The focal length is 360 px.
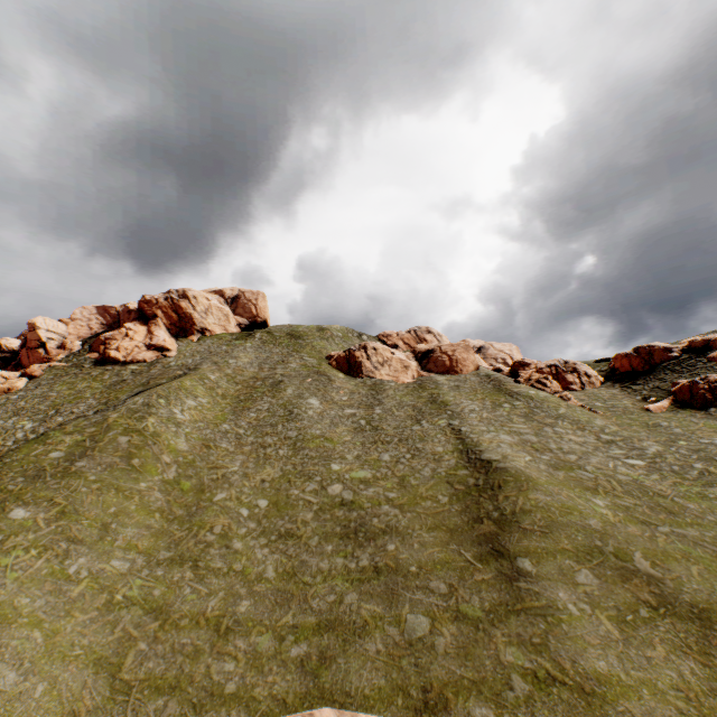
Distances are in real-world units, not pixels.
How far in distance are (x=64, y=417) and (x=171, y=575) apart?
36661mm

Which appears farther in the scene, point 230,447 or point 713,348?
point 713,348

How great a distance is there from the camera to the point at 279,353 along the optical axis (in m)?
67.1

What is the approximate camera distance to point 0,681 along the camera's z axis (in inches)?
535

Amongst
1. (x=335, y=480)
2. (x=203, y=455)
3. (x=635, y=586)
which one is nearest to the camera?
(x=635, y=586)

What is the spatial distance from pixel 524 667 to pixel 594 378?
49.5m

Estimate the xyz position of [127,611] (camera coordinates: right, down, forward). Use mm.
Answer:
(-11636, 12706, 18031)

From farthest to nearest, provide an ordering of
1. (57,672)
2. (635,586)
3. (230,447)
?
1. (230,447)
2. (635,586)
3. (57,672)

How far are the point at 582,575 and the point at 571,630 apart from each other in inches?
137

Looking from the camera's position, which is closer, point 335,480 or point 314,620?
point 314,620

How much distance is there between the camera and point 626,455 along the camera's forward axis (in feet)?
102

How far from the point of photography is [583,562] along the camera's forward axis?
1861 centimetres

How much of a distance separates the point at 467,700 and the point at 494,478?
1509cm

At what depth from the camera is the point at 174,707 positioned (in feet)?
46.3

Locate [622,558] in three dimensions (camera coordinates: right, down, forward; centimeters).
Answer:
(1379, 1045, 1873)

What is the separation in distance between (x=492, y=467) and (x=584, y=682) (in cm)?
1535

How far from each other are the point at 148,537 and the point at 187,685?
1057 cm

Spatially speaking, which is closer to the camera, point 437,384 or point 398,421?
point 398,421

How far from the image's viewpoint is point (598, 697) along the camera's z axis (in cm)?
1269

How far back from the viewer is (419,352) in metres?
61.7

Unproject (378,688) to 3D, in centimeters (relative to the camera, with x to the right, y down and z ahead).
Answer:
(78, 1310, 1423)

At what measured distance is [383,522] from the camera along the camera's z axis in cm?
2428

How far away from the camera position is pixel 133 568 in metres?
20.7
